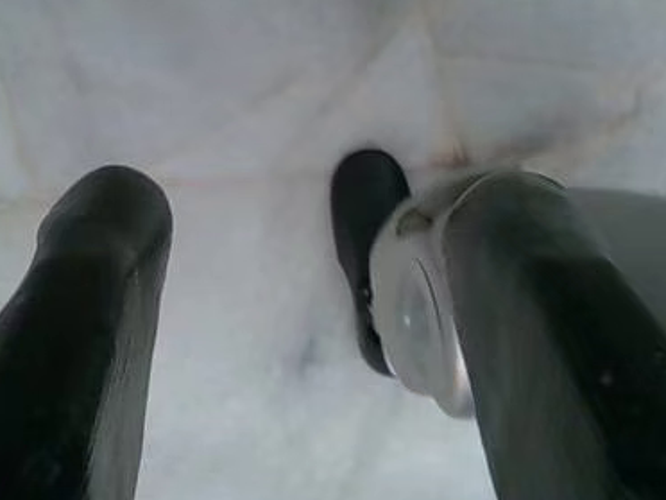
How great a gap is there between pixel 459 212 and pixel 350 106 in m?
0.511

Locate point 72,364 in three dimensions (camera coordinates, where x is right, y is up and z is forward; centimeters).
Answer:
(-2.3, -1.0, 6.2)

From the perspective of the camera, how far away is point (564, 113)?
615mm

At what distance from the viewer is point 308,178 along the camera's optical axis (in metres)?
0.610

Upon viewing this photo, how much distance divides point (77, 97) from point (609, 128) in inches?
17.60

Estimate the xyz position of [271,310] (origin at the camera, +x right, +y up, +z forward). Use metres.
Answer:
(-0.054, -0.052, 0.625)

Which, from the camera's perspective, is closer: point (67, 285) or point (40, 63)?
point (67, 285)

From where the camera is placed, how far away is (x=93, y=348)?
0.065 metres

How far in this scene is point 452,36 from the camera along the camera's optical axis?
0.601 metres

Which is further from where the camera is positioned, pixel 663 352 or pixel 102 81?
pixel 102 81

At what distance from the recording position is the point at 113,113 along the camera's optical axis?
591mm

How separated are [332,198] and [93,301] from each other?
1.771 ft

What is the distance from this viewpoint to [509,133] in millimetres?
616

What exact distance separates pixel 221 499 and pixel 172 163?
11.67 inches

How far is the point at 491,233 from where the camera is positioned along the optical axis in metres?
0.093

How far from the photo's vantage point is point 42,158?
1.955 feet

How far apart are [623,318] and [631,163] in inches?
23.59

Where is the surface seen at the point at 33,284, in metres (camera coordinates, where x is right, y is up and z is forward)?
(-0.030, -0.004, 0.071)

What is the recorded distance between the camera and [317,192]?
0.612 meters

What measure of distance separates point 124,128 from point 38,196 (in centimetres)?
9.7
